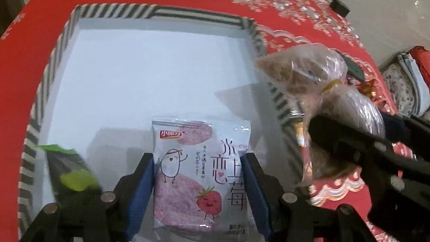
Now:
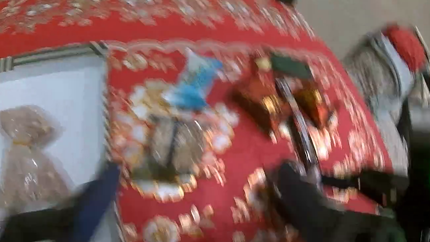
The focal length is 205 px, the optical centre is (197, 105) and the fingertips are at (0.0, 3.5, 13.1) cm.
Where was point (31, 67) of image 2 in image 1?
[168, 21]
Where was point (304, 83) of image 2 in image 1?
[364, 84]
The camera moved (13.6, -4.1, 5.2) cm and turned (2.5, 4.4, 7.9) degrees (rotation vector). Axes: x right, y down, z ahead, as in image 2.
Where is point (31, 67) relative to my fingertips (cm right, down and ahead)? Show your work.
Same point in image 1: (168, 21)
Lens distortion: too large to triangulate
Depth by eye: about 18.1 cm
Right of the camera: about -19.9 cm
Down from the camera: about -4.5 cm
From the fingertips = (right, down, depth) - fingertips = (-19.9, -4.5, 18.1) - (0.0, 3.5, 13.1) = (-19.9, -8.0, 5.0) cm
Between the fingers? no
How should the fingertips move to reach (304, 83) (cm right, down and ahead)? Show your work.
Same point in image 1: (364, 84)
Lens distortion: too large to triangulate
Depth by eye: about 27.6 cm
Right of the camera: about 16.0 cm
Down from the camera: about -3.2 cm
From the fingertips = (right, down, depth) - fingertips = (16.0, -3.2, 27.6) - (0.0, 3.5, 13.1) = (16.0, -6.7, 14.5) cm
Between the fingers? no
